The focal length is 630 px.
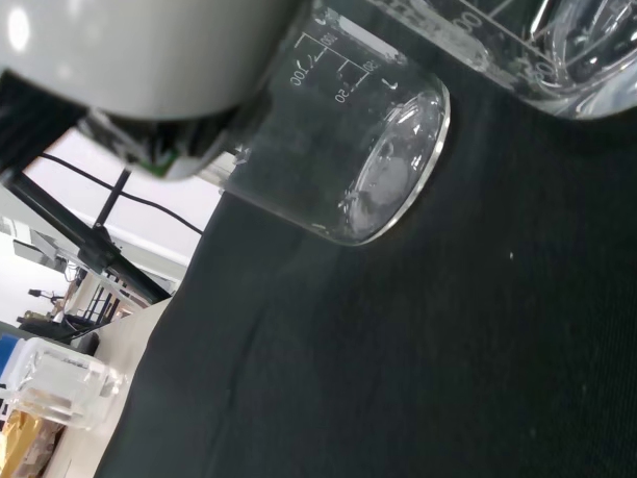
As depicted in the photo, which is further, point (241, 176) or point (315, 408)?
point (241, 176)

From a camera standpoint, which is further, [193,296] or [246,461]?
[193,296]

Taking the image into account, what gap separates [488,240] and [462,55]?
0.133 ft

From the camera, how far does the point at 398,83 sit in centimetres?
20.3

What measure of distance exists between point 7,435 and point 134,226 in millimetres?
1246

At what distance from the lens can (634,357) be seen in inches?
3.71

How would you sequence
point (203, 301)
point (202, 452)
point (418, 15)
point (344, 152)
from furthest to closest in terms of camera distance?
1. point (203, 301)
2. point (202, 452)
3. point (344, 152)
4. point (418, 15)

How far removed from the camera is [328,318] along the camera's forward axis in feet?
0.660

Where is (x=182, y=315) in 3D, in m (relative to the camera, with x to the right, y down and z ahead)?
(-0.088, 0.050, 0.415)

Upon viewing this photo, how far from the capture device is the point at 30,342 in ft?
2.133

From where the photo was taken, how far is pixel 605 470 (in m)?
0.090

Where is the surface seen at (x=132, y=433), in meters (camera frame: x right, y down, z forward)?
(-0.112, 0.118, 0.388)

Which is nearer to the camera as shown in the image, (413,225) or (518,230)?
(518,230)

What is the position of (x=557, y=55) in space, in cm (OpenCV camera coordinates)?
(4.2, -3.2, 11.3)

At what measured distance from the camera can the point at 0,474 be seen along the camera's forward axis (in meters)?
0.772

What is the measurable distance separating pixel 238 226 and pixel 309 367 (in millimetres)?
197

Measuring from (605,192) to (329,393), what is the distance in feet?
0.311

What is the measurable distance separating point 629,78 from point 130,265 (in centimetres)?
57.0

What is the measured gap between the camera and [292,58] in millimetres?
210

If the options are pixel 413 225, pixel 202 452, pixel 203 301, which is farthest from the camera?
pixel 203 301

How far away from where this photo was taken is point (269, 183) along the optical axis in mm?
206

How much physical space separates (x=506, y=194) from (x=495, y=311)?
30 mm

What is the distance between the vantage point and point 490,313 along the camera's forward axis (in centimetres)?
12.9
